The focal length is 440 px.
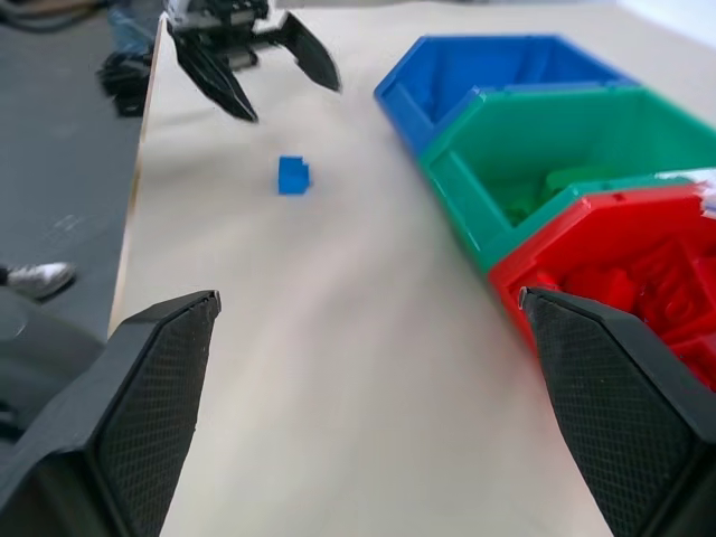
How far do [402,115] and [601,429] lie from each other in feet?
1.069

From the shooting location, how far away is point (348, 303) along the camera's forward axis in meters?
0.268

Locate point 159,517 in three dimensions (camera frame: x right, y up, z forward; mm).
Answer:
(-31, -40, 70)

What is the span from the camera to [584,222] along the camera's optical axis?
0.713 ft

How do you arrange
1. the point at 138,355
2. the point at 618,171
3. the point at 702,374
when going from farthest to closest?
the point at 618,171 → the point at 702,374 → the point at 138,355

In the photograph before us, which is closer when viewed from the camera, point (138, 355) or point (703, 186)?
point (138, 355)

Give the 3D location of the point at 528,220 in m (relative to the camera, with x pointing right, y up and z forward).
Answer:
(0.095, 0.025, 0.237)

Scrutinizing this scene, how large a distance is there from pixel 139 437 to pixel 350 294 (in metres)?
0.213

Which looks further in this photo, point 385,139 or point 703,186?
point 385,139

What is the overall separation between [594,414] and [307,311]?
7.89 inches

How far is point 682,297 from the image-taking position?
232mm

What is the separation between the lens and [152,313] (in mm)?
80

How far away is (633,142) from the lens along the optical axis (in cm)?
32.7

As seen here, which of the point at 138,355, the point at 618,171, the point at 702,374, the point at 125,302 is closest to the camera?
the point at 138,355

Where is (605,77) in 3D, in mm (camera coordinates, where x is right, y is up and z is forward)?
(201, 150, 346)

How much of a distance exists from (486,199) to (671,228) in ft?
0.328

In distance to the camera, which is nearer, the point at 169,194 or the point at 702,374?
the point at 702,374

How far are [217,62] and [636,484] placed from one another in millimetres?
361

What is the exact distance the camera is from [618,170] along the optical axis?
13.26 inches

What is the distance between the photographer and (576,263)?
238 mm

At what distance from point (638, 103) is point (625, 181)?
0.454 feet

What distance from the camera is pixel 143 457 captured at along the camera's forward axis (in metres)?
0.064

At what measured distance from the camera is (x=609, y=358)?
0.071 m
